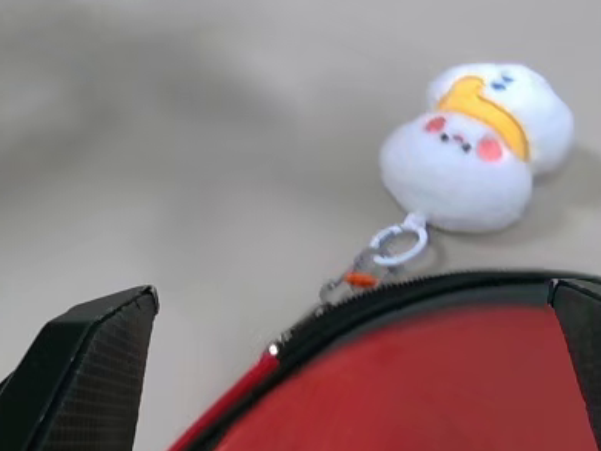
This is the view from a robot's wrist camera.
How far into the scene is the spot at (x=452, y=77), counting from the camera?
10 inches
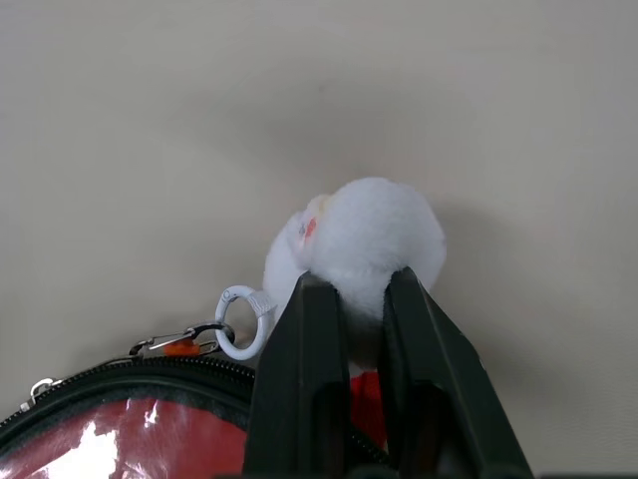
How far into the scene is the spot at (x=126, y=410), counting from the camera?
5 inches
